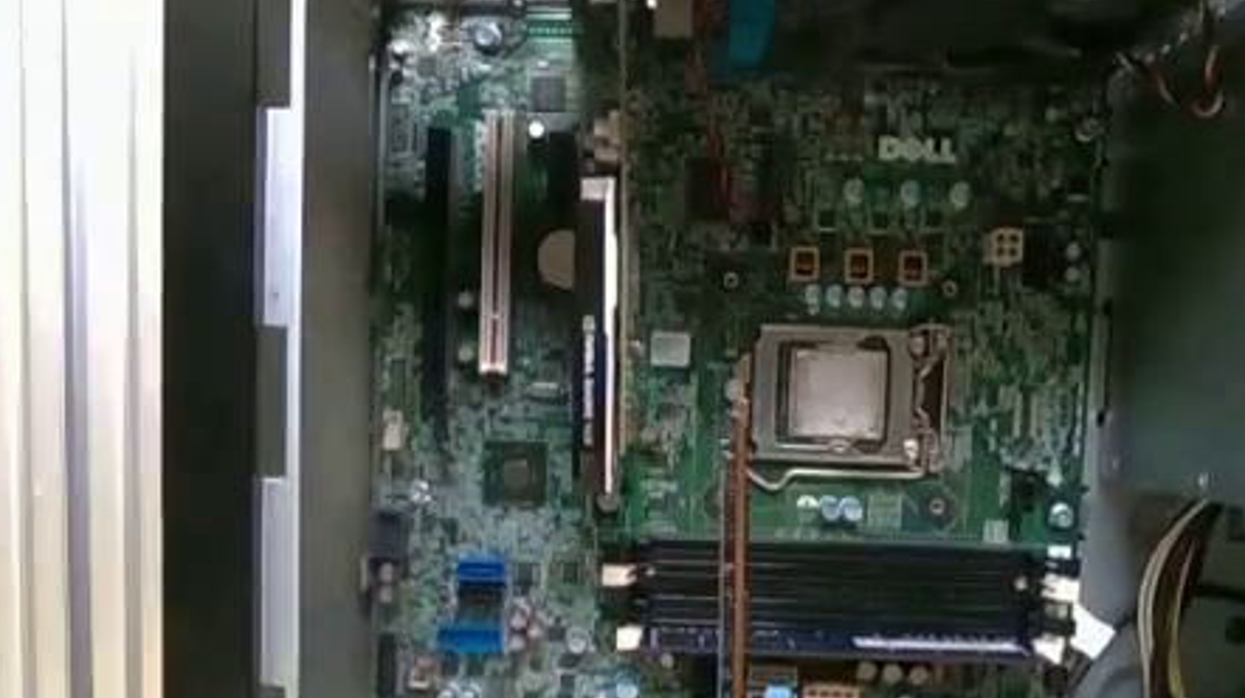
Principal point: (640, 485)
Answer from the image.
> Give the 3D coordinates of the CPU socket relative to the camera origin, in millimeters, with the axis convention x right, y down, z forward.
[67, -32, 378]
